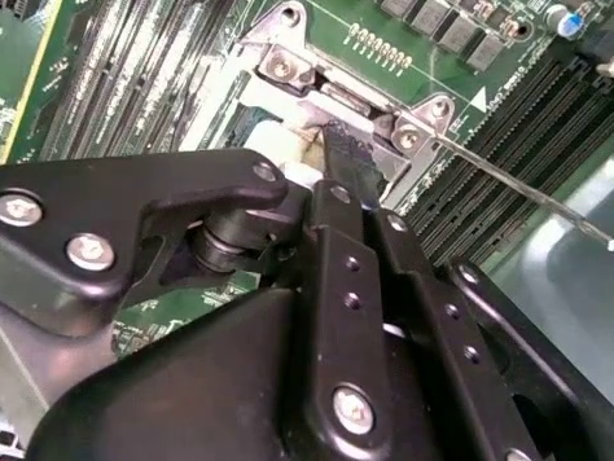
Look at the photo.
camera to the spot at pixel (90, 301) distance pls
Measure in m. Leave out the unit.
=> 0.066
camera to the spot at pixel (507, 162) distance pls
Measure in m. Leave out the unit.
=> 0.174
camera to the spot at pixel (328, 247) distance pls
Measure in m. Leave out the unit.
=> 0.094
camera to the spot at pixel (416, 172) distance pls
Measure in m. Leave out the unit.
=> 0.175
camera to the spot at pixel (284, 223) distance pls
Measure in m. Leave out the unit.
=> 0.112
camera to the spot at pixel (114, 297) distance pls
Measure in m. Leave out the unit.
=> 0.068
